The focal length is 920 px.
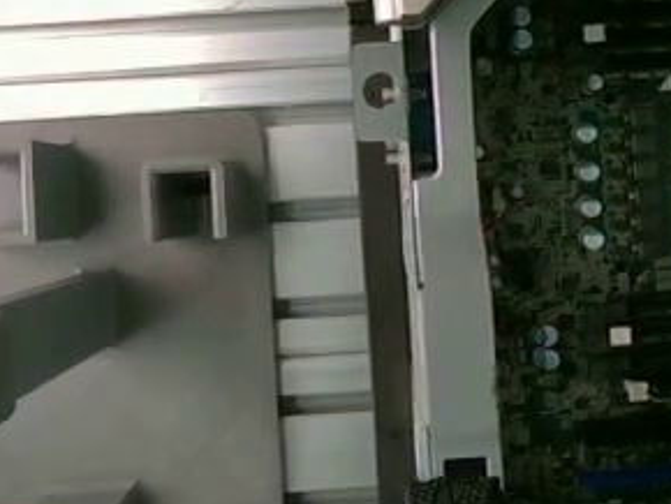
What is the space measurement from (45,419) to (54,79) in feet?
0.454

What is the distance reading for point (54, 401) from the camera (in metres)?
0.386

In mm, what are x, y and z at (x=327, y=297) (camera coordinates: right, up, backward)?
(-3, -18, -384)

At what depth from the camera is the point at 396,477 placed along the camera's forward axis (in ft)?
1.215

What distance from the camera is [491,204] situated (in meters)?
0.356

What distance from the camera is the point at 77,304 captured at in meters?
0.339

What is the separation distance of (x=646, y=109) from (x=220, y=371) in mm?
199

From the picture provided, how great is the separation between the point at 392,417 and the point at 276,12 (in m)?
0.170

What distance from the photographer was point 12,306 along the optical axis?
0.280 meters

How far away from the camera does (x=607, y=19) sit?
345 millimetres

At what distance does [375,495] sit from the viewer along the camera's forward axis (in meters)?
0.389

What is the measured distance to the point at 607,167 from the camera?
0.353 m

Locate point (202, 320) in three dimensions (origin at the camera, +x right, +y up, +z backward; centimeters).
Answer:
(-5.3, -2.7, -38.2)

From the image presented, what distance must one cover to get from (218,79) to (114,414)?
143 millimetres

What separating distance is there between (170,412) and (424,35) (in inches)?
8.65

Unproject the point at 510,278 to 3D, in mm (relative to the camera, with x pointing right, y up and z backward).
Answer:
(68, -10, -357)

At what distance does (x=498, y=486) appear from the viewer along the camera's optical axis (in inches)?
6.37
